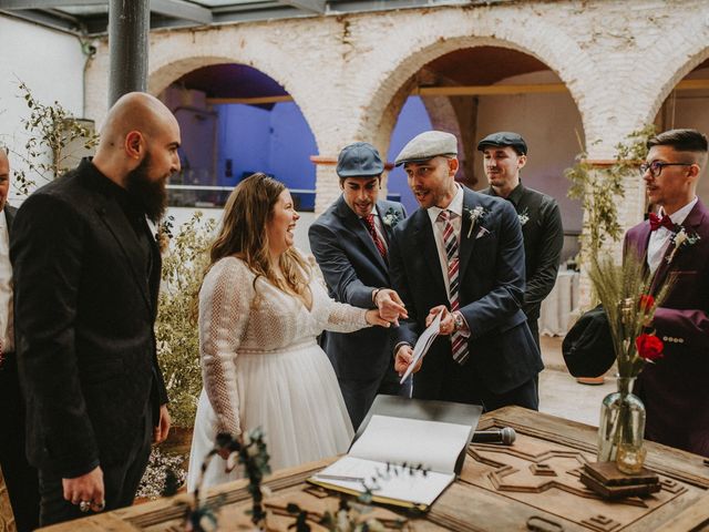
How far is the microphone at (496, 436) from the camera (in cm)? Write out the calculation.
Edge pixels: (472, 436), (516, 436)
Physical span across the line of sight: about 14.0 cm
Span in the image = 516 - 472 = 44 px
Focal length: about 740 px
Depth = focal length * physical span / span in the image = 740 * 14.0 / 44 = 235.5 cm
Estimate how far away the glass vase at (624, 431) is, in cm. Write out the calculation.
Edge pixels: (627, 378), (624, 473)
Physical span across the line of sight: about 26.8 cm
Span in the image = sqrt((627 - 624)^2 + (473 - 378)^2) = 95 px
Depth = focal length * physical span / span in the image = 740 * 26.8 / 95 = 208.8 cm
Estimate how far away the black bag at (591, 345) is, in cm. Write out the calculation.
Edge pixels: (596, 305), (596, 378)
Physical span across the line of sight: about 26.5 cm
Span in the image = 378 - 305 = 73 px
Depth = focal length * physical span / span in the image = 740 * 26.5 / 73 = 268.6 cm
